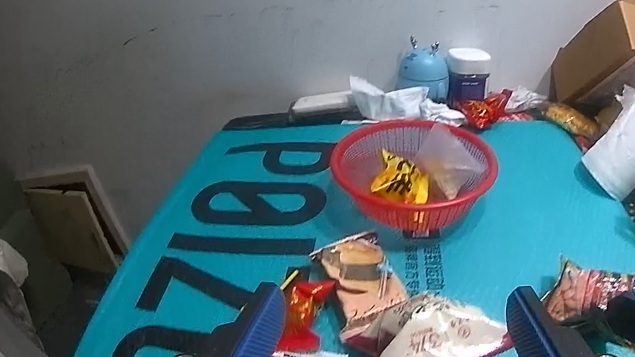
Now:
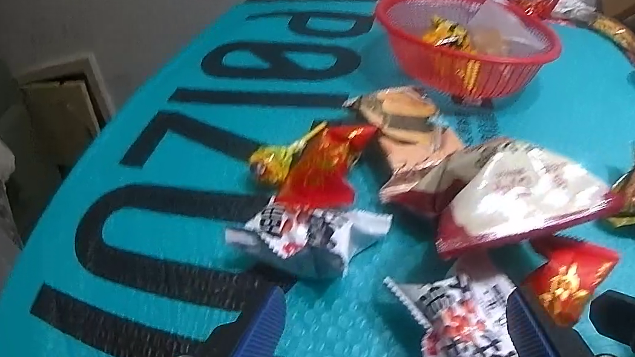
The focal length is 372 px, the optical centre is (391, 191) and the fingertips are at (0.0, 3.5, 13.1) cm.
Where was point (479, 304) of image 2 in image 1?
out of view
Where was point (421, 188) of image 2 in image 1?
[367, 334]
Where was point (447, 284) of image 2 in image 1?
out of view
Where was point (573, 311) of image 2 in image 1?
out of view
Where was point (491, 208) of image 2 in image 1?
out of view
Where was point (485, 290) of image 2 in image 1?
out of view
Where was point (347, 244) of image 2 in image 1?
out of view
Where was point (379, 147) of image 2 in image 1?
[337, 298]
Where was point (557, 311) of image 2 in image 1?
out of view
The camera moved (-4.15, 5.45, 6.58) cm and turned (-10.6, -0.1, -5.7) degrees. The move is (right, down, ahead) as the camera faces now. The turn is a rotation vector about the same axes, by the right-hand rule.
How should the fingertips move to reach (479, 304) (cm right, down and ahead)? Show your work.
Match in image 1: out of view, so can't triangulate
Estimated depth ≈ 16.6 cm
Right of the camera ≈ 4.2 cm
Down from the camera ≈ 5.3 cm
Offset = (right, down, depth) - fingertips = (4.2, 5.3, 16.6) - (0.0, 3.5, 13.1) = (4.2, 1.8, 3.5) cm
Between the fingers? no
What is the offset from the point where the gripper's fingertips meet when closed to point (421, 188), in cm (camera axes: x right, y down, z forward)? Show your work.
Match in image 1: (367, 334)
Lens distortion: too large to triangulate
Estimated depth ≈ 20.6 cm
Right of the camera = (x - centre x) × depth / focal length = (421 - 391) × 20.6 / 372 = 1.7 cm
Down from the camera = (y - centre y) × depth / focal length = (188 - 191) × 20.6 / 372 = -0.2 cm
Offset = (right, down, depth) - fingertips = (1.7, -0.2, 20.6) - (0.0, 3.5, 13.1) = (1.7, -3.7, 7.5) cm
Between the fingers? no
